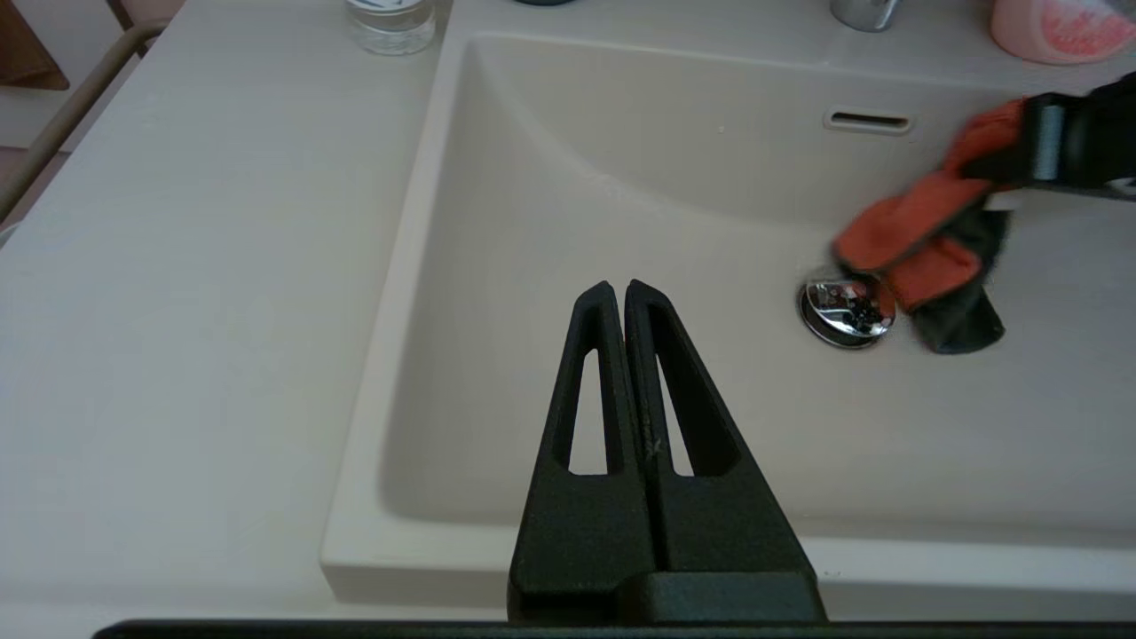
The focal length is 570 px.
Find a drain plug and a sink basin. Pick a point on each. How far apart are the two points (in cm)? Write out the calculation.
Drain plug: pixel (846, 304), depth ≈ 42.4 cm
Sink basin: pixel (672, 167), depth ≈ 44.2 cm
Gap across the image ≈ 16.6 cm
Depth gap = 44.2 - 42.4 = 1.8 cm
Total distance = sqrt(gap across the image^2 + depth gap^2) = sqrt(16.6^2 + 1.8^2) = 16.7 cm
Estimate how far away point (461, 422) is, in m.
0.302
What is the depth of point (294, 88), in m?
0.410
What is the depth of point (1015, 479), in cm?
37.1
